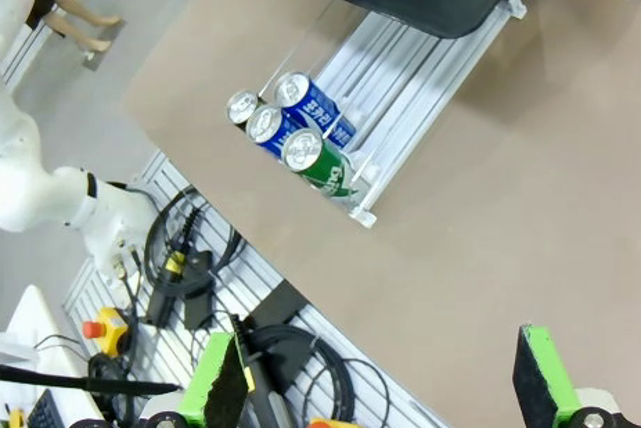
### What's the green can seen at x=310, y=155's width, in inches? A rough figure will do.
about 2 in

